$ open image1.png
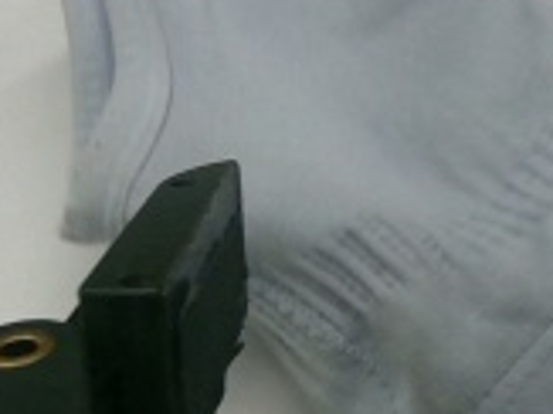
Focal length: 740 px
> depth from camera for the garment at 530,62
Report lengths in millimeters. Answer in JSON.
{"result_mm": 211}
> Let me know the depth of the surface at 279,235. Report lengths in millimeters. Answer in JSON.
{"result_mm": 176}
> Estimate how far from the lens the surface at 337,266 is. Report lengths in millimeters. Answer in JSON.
{"result_mm": 175}
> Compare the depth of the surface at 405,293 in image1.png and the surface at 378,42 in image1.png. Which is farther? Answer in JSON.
{"result": "surface at 378,42 in image1.png"}
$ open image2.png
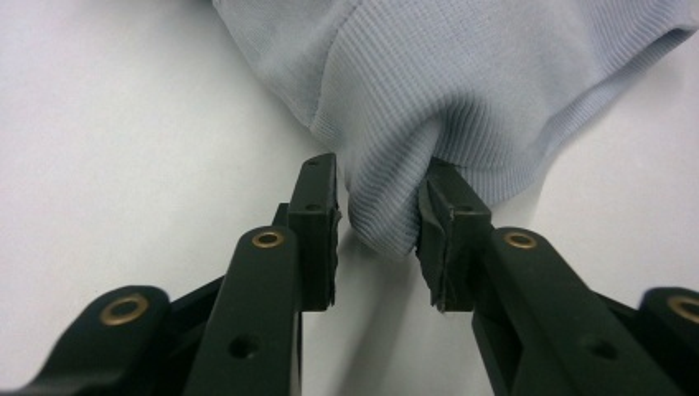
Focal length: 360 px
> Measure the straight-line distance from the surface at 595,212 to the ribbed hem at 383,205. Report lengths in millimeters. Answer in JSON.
{"result_mm": 81}
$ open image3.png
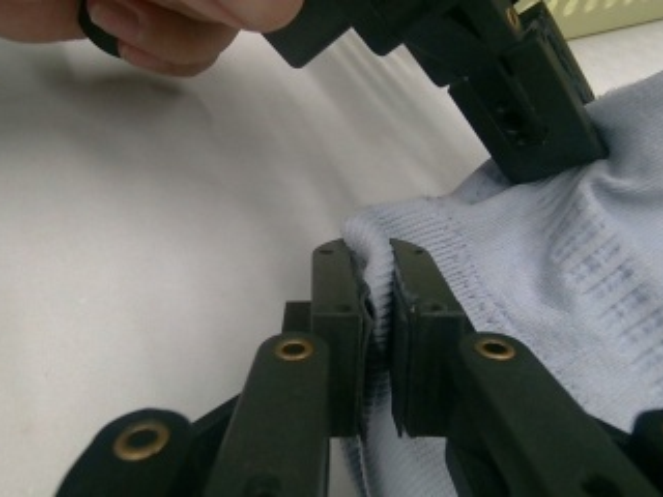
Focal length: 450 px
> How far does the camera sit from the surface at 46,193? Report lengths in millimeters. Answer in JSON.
{"result_mm": 140}
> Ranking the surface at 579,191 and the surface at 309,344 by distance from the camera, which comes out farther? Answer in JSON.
{"result": "surface at 579,191"}
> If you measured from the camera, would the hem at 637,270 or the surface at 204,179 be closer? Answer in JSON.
{"result": "hem at 637,270"}
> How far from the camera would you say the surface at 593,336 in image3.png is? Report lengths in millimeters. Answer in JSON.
{"result_mm": 109}
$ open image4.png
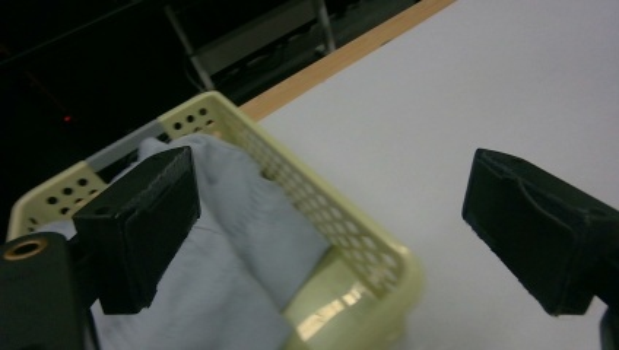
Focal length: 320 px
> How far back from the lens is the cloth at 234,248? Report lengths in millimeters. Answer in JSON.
{"result_mm": 268}
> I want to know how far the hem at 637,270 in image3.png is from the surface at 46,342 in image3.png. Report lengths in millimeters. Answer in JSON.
{"result_mm": 146}
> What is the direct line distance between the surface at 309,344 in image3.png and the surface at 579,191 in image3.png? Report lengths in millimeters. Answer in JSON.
{"result_mm": 77}
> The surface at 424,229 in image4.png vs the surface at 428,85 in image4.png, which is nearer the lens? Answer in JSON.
{"result": "surface at 424,229 in image4.png"}
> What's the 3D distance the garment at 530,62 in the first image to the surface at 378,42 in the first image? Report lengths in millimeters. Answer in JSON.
{"result_mm": 46}
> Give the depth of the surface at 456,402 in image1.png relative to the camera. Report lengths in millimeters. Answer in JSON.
{"result_mm": 153}
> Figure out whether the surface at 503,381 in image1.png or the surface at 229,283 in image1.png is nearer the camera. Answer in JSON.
{"result": "surface at 229,283 in image1.png"}
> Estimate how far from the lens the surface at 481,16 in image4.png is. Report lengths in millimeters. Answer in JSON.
{"result_mm": 463}
